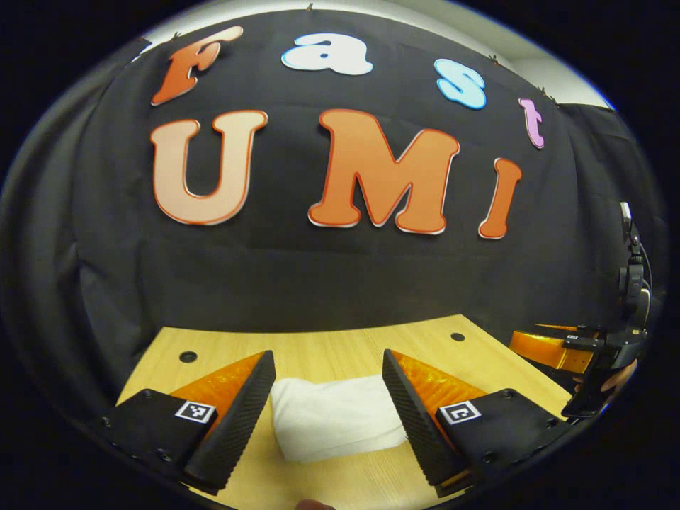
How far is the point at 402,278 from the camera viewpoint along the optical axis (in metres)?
0.463

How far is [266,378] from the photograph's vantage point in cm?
10.4

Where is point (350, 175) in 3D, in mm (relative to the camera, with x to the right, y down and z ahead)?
(18, -150, 355)

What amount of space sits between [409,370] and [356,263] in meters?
0.349

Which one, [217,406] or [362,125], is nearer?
[217,406]

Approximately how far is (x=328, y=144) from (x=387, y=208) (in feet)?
0.526

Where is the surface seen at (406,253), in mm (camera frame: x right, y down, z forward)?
(130, -4, 431)

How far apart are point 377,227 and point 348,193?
9.0cm

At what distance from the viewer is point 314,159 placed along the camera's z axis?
0.344 metres

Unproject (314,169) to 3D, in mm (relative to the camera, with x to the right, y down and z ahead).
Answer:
(-41, -162, 353)

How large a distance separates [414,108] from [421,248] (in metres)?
0.300

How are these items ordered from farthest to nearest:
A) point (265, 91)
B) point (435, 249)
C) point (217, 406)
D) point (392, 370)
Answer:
1. point (435, 249)
2. point (265, 91)
3. point (392, 370)
4. point (217, 406)

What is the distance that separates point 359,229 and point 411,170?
15.4cm

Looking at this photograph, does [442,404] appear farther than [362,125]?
No

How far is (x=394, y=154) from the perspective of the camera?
1.113 ft

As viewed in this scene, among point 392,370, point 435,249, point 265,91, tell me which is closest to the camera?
point 392,370

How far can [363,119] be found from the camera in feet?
1.014

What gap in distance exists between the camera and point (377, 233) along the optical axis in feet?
1.352

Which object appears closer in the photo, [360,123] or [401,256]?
[360,123]

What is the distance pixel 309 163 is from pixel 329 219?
0.381ft

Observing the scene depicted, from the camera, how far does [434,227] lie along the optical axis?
0.399 m

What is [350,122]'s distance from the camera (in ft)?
1.020

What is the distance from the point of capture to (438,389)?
0.076 meters
